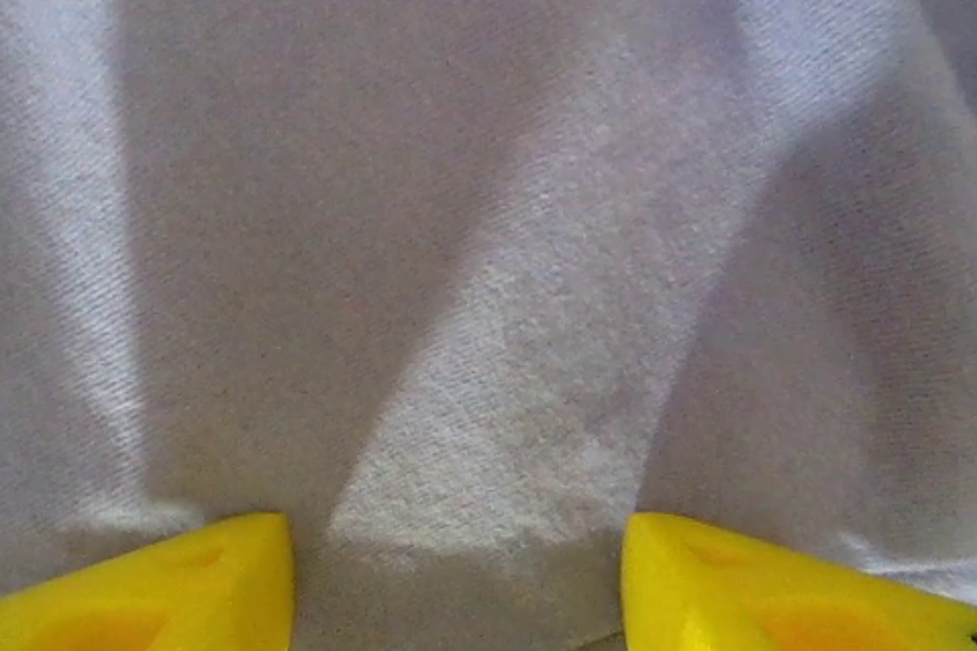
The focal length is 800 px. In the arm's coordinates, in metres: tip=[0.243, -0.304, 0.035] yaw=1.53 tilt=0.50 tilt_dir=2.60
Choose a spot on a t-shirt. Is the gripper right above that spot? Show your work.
T-shirt: pixel (484, 170)
Where the gripper would land: (457, 557)
Gap right in the image ≈ 0.001 m
Gap up in the image ≈ 0.044 m
Image right, in the arm's axes = (cos(yaw), sin(yaw)) = (cos(1.53), sin(1.53)) = (0.041, 0.999)
Image up, in the arm's axes = (-sin(yaw), cos(yaw)) = (-0.999, 0.041)
Move = gap right × image right + gap up × image up = 0.001 × (0.041, 0.999) + 0.044 × (-0.999, 0.041) = (-0.044, 0.003) m
Goal = tip + move = (0.243, -0.304) + (-0.044, 0.003) = (0.199, -0.301) m
Length of the move = √((-0.044)² + 0.003²) = 0.044 m
Lined up (within 0.02 m)? 0.044 ≥ 0.02, so no
